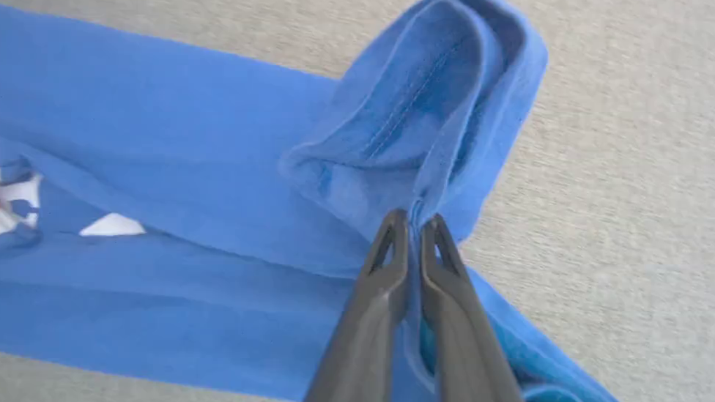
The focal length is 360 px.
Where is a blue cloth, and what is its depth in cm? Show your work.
Position in the image: (257, 156)
Edges: (238, 56), (238, 391)
Span in pixels = 391 - 56 = 335 px
Physical span ~ 15.5 cm
Distance from the camera = focal length * physical span / span in pixels = 360 * 15.5 / 335 = 16.7 cm
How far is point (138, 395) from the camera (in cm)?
16.0
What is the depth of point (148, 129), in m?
0.165
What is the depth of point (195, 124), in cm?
16.7
